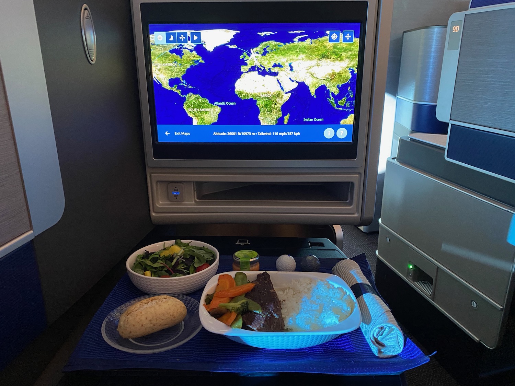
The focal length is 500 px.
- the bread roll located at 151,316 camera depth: 25 inches
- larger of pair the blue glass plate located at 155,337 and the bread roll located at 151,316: the blue glass plate
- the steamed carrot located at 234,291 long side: 2 inches
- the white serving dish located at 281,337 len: 7 inches
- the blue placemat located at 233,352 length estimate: 17 inches
